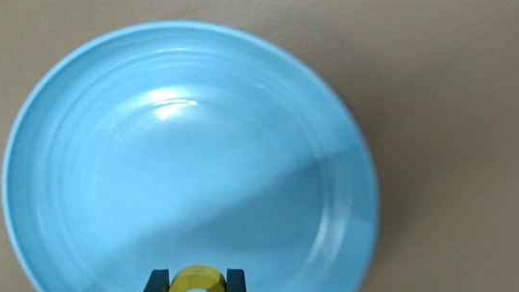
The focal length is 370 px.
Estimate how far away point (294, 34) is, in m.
0.189
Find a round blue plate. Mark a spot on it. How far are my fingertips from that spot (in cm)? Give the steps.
Where the fingertips would meet: at (196, 290), depth ≈ 16.4 cm
Round blue plate: at (101, 156), depth ≈ 21.1 cm
Forward = object depth − fingertip depth = 21.1 − 16.4 = 4.7 cm
Right of the fingertips ≈ -5.7 cm
Down from the fingertips ≈ -5.9 cm
Distance = √(forward² + right² + down²) = √(4.7² + (-5.7)² + (-5.9)²) = 9.5 cm
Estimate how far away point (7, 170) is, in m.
0.195
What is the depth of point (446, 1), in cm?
17.8
